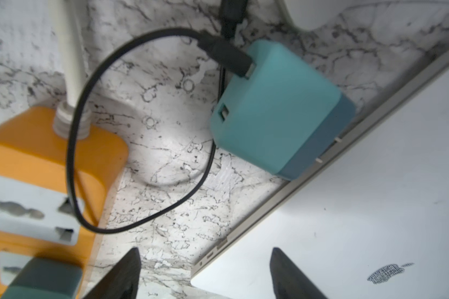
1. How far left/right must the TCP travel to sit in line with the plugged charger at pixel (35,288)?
Left 0.078 m.
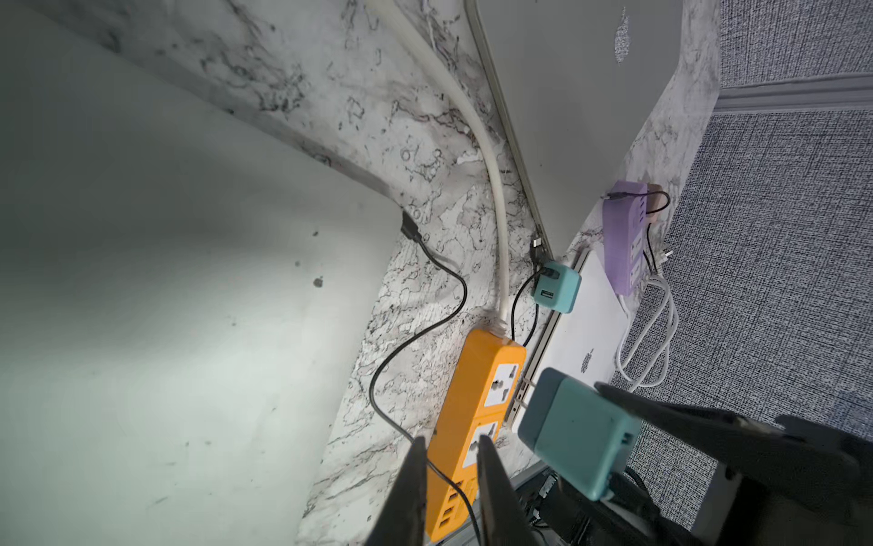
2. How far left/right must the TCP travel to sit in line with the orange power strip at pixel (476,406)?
Right 0.023 m.
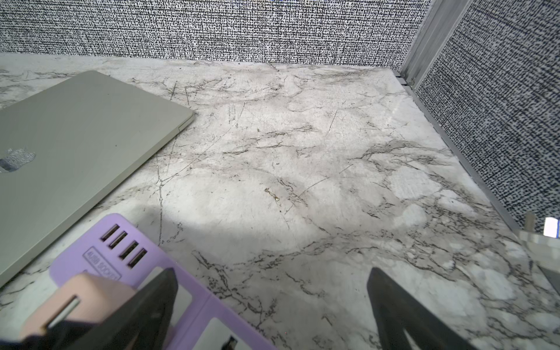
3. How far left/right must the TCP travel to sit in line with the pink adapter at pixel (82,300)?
Left 0.079 m.
